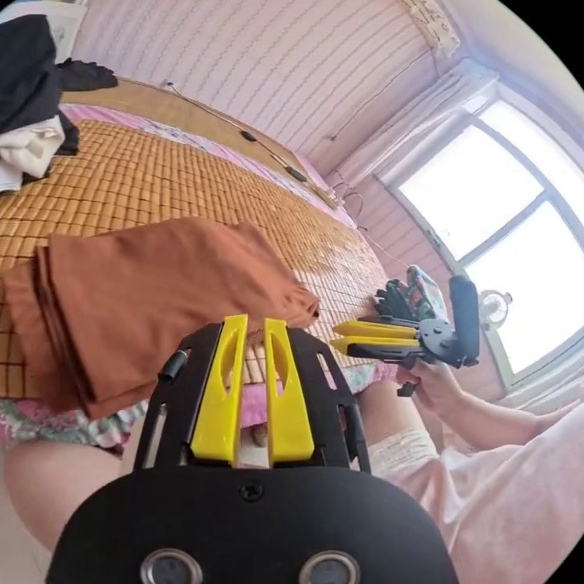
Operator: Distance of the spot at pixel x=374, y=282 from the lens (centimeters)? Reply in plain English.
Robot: From the lens, the spot at pixel x=374, y=282 is about 101.2 centimeters away.
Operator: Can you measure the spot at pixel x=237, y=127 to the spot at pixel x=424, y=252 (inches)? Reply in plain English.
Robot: The straight-line distance between the spot at pixel x=237, y=127 and the spot at pixel x=424, y=252 is 65.8 inches.
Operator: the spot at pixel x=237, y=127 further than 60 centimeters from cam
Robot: Yes.
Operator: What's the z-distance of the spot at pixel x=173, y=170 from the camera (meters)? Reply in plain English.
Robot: Relative to the camera, the spot at pixel x=173, y=170 sits at a depth of 0.486 meters.
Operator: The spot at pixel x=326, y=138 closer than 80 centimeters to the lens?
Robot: No.
